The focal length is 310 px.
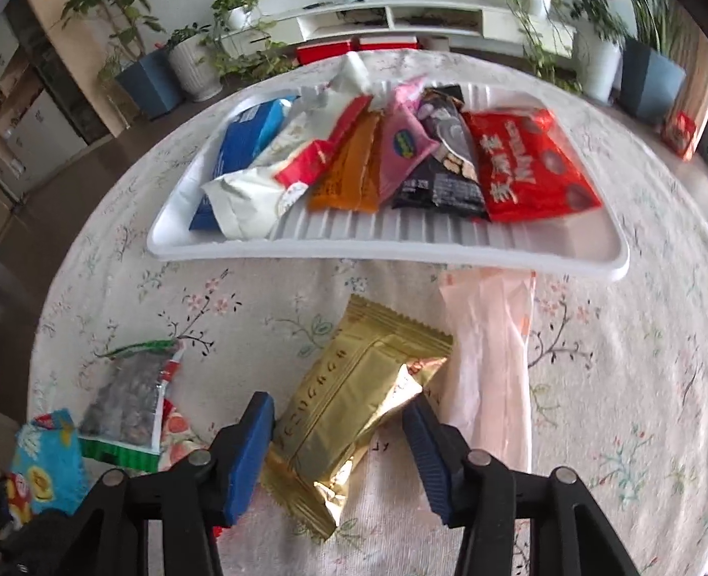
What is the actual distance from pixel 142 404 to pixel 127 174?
0.329 meters

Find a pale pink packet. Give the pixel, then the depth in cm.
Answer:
(492, 374), 11.5 cm

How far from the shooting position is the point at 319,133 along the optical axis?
181 mm

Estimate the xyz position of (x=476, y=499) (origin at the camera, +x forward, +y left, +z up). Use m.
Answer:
(0.058, -0.031, -0.050)

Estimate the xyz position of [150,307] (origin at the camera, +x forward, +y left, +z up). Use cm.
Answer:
(17.4, 13.5, -1.0)

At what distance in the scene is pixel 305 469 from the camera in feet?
0.296

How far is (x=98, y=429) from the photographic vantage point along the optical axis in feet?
0.337

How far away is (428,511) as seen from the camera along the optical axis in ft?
0.319

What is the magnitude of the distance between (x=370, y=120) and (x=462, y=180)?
78 millimetres

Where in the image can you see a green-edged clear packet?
(130, 405)

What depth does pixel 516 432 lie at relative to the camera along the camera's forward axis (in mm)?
103

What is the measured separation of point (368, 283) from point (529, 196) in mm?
101

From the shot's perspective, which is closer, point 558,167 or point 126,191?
point 558,167

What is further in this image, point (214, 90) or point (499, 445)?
point (214, 90)

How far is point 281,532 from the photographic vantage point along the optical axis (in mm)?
97

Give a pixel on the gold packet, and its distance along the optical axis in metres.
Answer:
(361, 415), 0.093 metres

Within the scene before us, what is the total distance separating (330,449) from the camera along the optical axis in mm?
90

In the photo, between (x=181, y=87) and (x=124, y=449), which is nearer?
(x=124, y=449)

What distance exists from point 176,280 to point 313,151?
0.119m

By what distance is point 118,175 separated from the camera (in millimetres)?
1475
